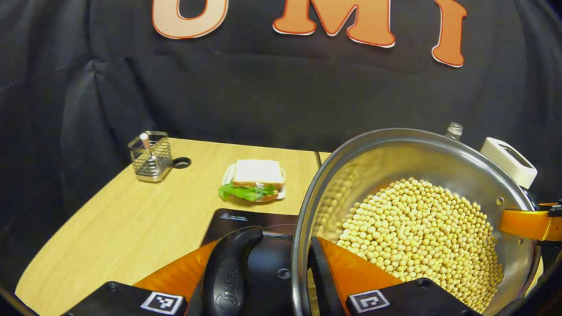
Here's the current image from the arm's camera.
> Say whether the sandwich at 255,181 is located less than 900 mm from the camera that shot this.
Yes.
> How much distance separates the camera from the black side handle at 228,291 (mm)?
85
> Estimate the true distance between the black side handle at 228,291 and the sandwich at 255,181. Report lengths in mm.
379
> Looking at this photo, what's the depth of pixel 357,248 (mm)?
179
